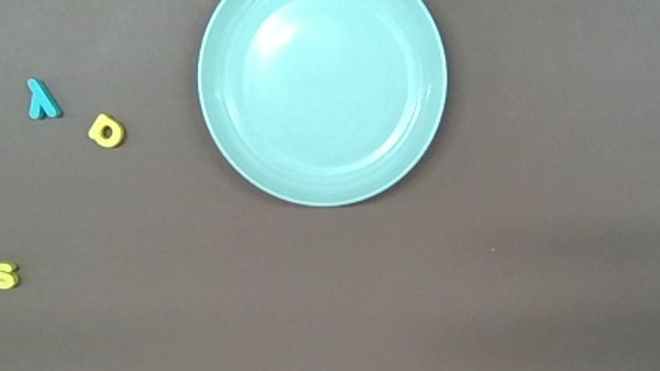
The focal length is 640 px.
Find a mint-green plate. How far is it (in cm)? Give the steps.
Location: (320, 61)
Endpoints: (198, 77), (446, 77)
Size in the image = 446 - 198 = 248 px
Physical size ~ 19.8 cm
Depth = focal length * physical size / size in the image = 640 * 19.8 / 248 = 51.1 cm
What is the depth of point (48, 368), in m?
0.610
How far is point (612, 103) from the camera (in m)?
0.533
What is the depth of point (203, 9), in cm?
52.1
